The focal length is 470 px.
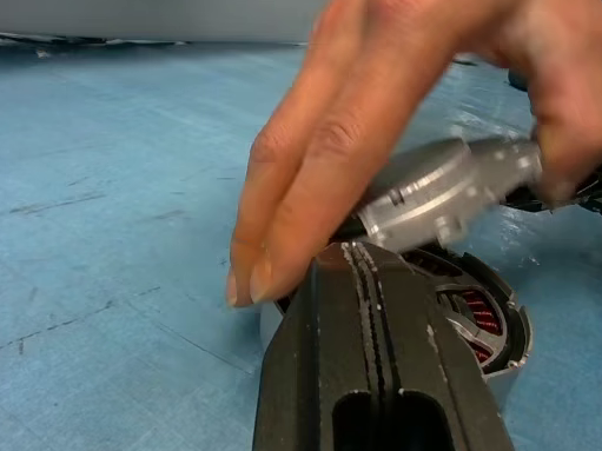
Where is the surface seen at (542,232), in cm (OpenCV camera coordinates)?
(16.0, 0.5, 30.2)

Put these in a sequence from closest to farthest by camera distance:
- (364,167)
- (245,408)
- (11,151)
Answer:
(364,167) < (245,408) < (11,151)

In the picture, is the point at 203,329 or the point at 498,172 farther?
the point at 203,329

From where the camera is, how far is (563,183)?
14.4cm

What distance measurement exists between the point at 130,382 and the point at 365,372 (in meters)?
0.11

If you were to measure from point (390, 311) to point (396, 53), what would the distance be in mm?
73

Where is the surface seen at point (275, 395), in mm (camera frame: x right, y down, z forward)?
(-3, 23, 62)

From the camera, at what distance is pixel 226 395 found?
15.2 centimetres

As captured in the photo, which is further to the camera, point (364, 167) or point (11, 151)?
point (11, 151)

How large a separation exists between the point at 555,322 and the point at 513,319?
0.08 meters

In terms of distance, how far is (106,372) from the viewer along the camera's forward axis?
15.3 cm

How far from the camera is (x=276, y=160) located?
13.2 centimetres

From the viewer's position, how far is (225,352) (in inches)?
6.63

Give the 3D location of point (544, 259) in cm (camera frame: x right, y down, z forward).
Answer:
(14.4, 2.0, 27.0)

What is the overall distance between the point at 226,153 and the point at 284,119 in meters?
0.21

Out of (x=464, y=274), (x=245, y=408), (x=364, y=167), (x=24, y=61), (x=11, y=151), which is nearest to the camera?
(x=364, y=167)

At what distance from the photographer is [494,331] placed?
14.9 centimetres

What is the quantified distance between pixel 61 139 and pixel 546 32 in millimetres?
298

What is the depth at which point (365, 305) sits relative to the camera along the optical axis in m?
0.07

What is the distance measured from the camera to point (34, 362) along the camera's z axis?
6.02 inches

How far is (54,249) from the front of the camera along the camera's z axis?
209 millimetres

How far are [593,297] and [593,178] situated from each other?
85 millimetres

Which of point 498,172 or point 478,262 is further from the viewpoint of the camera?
point 478,262
